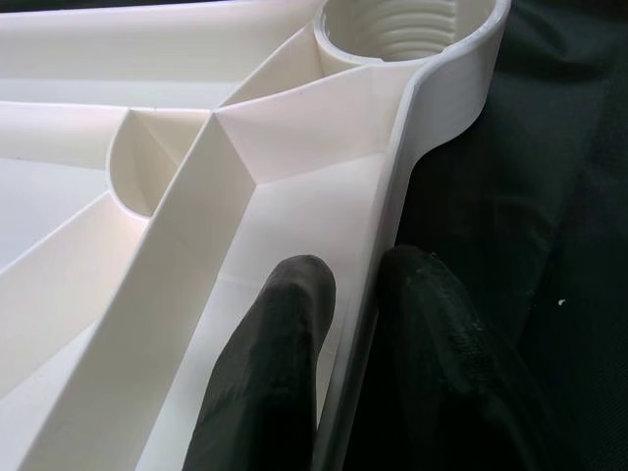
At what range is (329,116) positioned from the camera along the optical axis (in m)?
0.136

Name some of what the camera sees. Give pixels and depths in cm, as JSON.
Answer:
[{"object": "empty threaded socket", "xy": [392, 33], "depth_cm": 15.6}]

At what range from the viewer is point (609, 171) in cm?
12.4

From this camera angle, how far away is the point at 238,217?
0.503 ft

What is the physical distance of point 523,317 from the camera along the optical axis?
106 millimetres

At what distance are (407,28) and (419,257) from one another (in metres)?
0.109

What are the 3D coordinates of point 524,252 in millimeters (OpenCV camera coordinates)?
(60, 5, 115)

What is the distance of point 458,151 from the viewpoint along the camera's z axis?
14.0cm

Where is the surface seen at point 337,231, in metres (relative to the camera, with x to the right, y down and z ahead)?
(0.007, -0.002, 0.138)

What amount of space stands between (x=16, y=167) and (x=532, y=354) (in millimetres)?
250

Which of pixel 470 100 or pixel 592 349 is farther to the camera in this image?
pixel 470 100

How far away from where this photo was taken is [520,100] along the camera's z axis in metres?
0.145

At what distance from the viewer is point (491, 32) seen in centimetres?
12.8

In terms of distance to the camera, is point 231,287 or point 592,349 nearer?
point 592,349

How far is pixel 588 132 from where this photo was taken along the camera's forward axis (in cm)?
13.3

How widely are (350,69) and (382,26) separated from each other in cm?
4.7

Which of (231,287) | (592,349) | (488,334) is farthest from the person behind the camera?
(231,287)

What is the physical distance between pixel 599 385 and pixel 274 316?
0.082 metres
